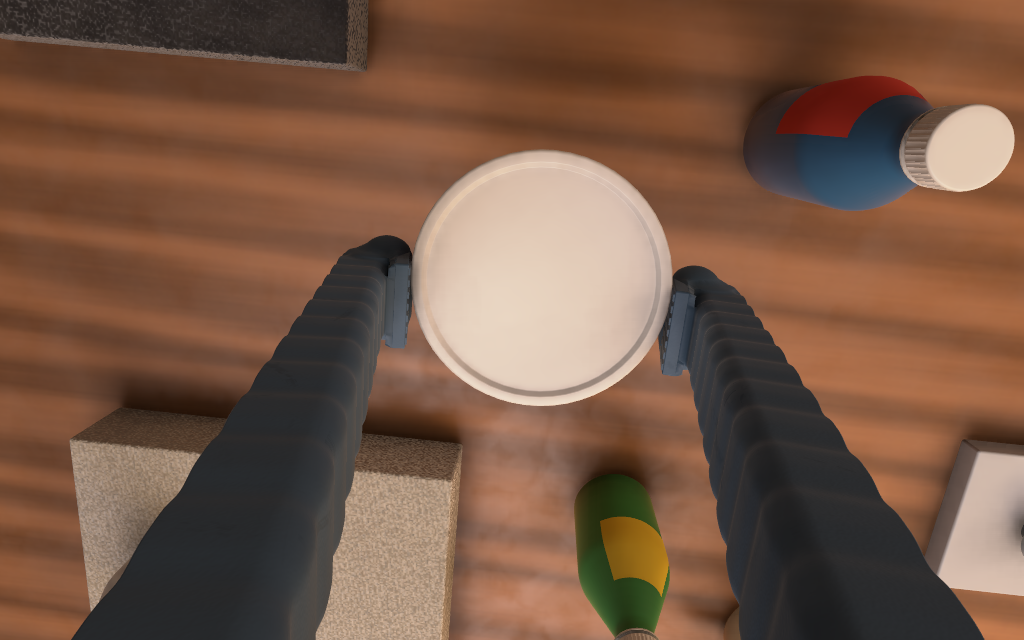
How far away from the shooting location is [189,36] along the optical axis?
1.208ft

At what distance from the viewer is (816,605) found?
85 millimetres

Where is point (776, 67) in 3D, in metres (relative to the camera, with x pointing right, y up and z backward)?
(0.167, 0.159, -0.396)

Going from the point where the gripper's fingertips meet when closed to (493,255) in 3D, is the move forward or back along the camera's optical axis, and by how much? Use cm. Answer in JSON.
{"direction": "back", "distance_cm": 3.0}

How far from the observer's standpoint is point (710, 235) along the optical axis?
0.43 meters

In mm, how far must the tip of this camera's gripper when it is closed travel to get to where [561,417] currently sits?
189

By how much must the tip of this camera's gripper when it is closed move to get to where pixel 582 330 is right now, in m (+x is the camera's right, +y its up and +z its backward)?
(0.019, -0.014, 0.022)

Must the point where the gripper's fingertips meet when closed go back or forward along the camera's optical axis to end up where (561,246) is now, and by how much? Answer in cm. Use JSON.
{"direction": "back", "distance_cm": 3.2}

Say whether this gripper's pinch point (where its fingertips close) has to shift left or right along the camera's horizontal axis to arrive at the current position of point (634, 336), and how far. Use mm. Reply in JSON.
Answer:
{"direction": "right", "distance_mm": 42}

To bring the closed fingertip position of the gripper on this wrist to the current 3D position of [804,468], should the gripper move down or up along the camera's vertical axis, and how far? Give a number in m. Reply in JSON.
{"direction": "down", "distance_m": 0.037}

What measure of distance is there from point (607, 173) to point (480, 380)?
10.7cm

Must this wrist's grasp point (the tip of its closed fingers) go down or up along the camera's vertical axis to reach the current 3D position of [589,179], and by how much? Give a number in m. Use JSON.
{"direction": "up", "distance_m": 0.050}

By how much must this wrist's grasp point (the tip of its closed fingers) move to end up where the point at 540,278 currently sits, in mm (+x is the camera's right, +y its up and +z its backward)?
(0, 9, 28)

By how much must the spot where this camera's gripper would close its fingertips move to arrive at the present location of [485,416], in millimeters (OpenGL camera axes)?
(-32, -82, -172)

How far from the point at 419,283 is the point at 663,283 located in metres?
0.11

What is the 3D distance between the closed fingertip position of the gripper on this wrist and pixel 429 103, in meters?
0.19

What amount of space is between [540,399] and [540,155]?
10.8 centimetres

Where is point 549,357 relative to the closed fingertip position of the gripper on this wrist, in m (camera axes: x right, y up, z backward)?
(0.005, -0.026, 0.018)

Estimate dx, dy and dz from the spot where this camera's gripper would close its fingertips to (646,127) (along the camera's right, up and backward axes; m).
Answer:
(0.076, 0.117, -0.108)

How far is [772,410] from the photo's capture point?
0.15m
